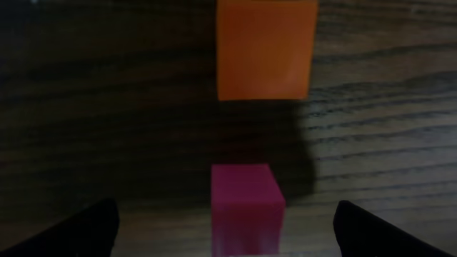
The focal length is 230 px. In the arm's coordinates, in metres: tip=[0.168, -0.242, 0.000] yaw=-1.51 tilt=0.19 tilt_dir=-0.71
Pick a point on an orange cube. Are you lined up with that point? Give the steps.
Orange cube: pixel (265, 48)
Where the gripper would land: (223, 214)
Gap right in the picture ~ 0.010 m
Gap up in the picture ~ 0.065 m
Picture right, in the arm's axes = (cos(yaw), sin(yaw)) = (cos(-1.51), sin(-1.51)) = (0.061, -0.998)
Picture up, in the arm's axes = (-sin(yaw), cos(yaw)) = (0.998, 0.061)
Move = gap right * picture right + gap up * picture up = 0.010 * (0.061, -0.998) + 0.065 * (0.998, 0.061) = (0.065, -0.006) m
Goal = tip + move = (0.168, -0.242) + (0.065, -0.006) = (0.233, -0.248) m
Distance to move = sqrt(0.065**2 + (-0.006)**2) = 0.065 m
Lined up (within 0.02 m)? 0.065 >= 0.02, so no
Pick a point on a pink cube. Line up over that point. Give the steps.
Pink cube: pixel (245, 203)
Where the gripper would land: (223, 214)
Gap right in the picture ~ 0.006 m
Gap up in the picture ~ 0.016 m
Picture right, in the arm's axes = (cos(yaw), sin(yaw)) = (cos(-1.51), sin(-1.51)) = (0.061, -0.998)
Picture up, in the arm's axes = (-sin(yaw), cos(yaw)) = (0.998, 0.061)
Move = gap right * picture right + gap up * picture up = 0.006 * (0.061, -0.998) + 0.016 * (0.998, 0.061) = (0.016, -0.005) m
Goal = tip + move = (0.168, -0.242) + (0.016, -0.005) = (0.184, -0.247) m
Distance to move = sqrt(0.016**2 + (-0.005)**2) = 0.017 m
Lined up already (within 0.02 m)? 0.017 < 0.02, so yes
